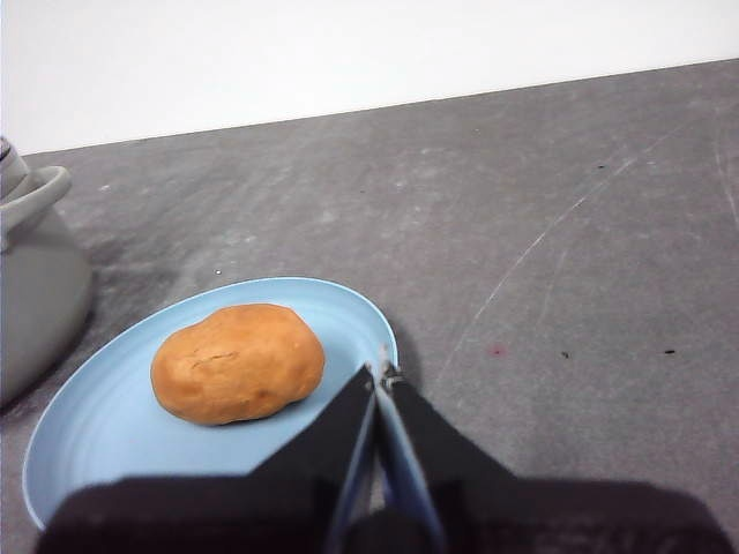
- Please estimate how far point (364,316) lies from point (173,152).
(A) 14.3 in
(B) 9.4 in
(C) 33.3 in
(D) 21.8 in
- D
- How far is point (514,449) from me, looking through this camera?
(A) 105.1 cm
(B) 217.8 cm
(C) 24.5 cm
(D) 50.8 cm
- C
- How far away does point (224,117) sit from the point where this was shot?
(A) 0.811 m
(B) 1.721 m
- A
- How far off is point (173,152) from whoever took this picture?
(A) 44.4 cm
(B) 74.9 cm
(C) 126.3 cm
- B
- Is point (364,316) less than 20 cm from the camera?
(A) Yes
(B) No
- B
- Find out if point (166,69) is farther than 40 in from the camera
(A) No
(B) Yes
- A
